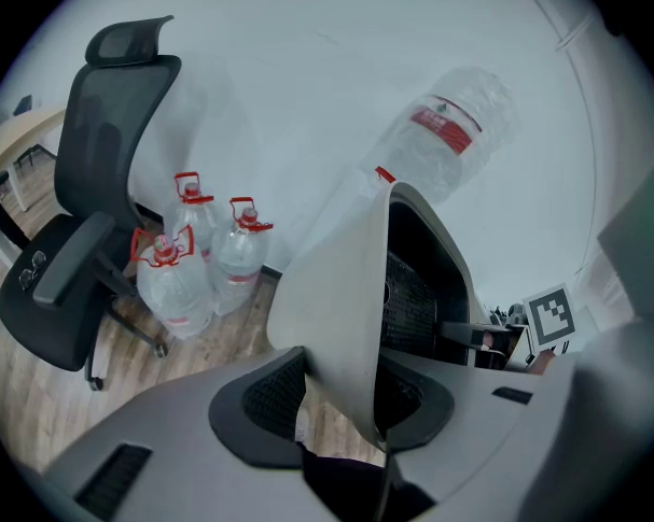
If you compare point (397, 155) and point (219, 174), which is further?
point (219, 174)

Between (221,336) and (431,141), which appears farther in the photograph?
(221,336)

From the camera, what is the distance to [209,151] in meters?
0.524

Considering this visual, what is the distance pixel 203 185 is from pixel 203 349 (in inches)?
30.62

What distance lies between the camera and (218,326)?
69.4 centimetres

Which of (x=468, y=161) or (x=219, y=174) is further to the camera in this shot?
(x=219, y=174)

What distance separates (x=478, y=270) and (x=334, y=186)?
1043 mm

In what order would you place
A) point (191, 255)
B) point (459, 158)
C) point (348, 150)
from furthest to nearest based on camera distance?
1. point (348, 150)
2. point (191, 255)
3. point (459, 158)

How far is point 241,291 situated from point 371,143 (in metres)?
0.883

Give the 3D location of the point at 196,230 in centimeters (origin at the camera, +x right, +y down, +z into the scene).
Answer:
(-53.5, -12.7, 56.2)

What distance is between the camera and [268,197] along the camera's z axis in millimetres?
666

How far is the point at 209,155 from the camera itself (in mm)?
536

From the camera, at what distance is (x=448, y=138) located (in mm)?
280

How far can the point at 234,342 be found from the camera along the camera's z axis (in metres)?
0.687

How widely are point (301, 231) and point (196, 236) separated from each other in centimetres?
46.2

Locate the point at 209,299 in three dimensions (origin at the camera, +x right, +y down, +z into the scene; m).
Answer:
(-0.557, 0.181, 0.664)

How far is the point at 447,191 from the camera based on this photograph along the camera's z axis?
15.37 inches

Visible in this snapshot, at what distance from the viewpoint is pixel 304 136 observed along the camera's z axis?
50.5cm

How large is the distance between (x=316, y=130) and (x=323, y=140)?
44mm

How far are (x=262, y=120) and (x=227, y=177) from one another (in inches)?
11.15

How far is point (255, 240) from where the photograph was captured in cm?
66.0

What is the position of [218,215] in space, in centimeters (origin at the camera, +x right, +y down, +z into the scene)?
(-48.7, -20.5, 64.1)

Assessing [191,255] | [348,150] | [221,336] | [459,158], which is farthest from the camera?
[221,336]
